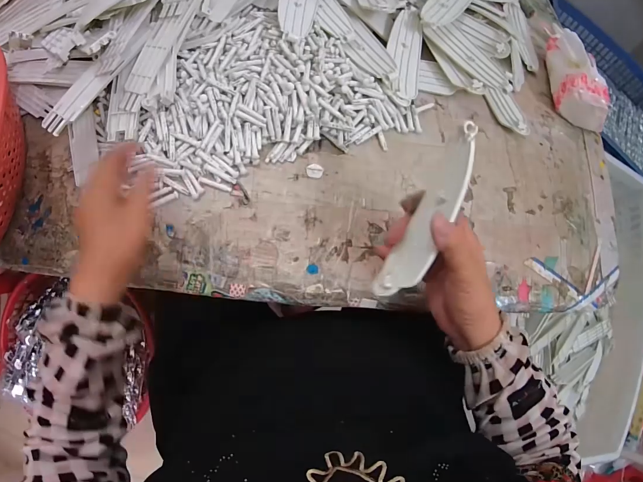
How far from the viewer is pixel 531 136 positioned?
45.2cm

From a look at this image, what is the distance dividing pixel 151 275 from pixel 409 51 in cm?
42.6

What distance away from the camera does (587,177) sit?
0.46m

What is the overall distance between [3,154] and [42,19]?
295mm

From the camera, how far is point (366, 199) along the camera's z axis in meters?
0.40

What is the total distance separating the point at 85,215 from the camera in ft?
0.86

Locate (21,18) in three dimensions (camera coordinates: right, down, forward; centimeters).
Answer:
(-49.4, -39.6, 36.5)

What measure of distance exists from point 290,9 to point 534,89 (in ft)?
1.34

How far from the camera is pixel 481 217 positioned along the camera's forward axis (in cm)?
41.1

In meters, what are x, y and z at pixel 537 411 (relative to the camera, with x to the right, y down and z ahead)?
(0.221, 0.163, 0.280)

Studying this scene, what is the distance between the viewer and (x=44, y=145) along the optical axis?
37.5 cm

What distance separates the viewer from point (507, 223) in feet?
1.37

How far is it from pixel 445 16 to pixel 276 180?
1.084 ft

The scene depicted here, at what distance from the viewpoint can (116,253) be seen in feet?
0.86

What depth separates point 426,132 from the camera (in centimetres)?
42.3

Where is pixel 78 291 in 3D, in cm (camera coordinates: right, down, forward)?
(-20.1, 4.3, 24.9)

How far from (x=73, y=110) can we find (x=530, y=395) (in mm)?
567
